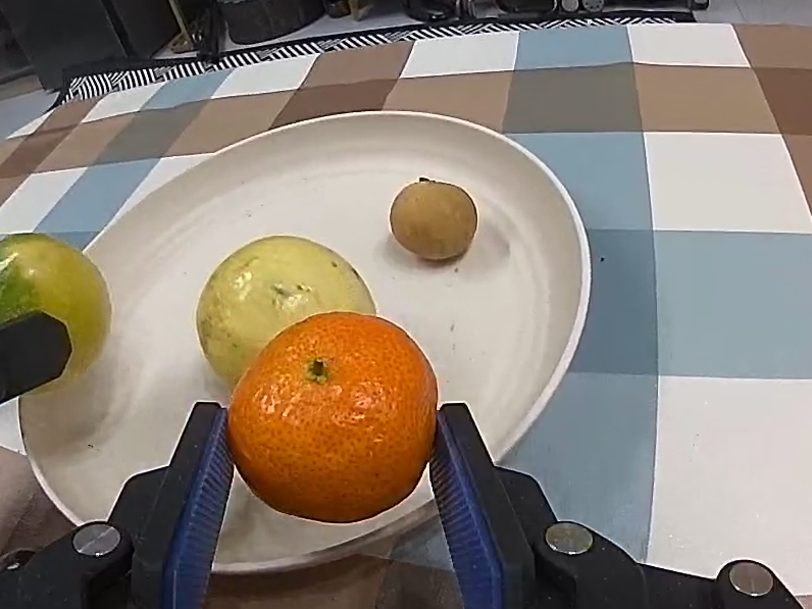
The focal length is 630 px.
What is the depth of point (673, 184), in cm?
21.5
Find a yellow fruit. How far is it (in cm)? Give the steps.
Pixel: (268, 284)
Endpoints: (198, 336), (345, 260)
Apparent span = √((345 − 198)² + (336 − 260)²) = 165 px
Physical span ≈ 4.6 cm
Distance = focal length × physical span / apparent span = 630 × 4.6 / 165 = 17.6 cm
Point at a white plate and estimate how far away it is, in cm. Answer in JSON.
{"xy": [495, 320], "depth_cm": 19.0}
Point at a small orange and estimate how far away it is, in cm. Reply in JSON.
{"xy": [331, 421], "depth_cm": 10.3}
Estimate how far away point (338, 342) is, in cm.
11.3
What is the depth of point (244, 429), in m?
0.109
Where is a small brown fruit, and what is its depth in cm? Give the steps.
Pixel: (433, 214)
Endpoints: (390, 212), (476, 229)
Apparent span = √((476 − 390)² + (229 − 212)²) = 88 px
Physical span ≈ 3.0 cm
Distance = focal length × physical span / apparent span = 630 × 3.0 / 88 = 21.5 cm
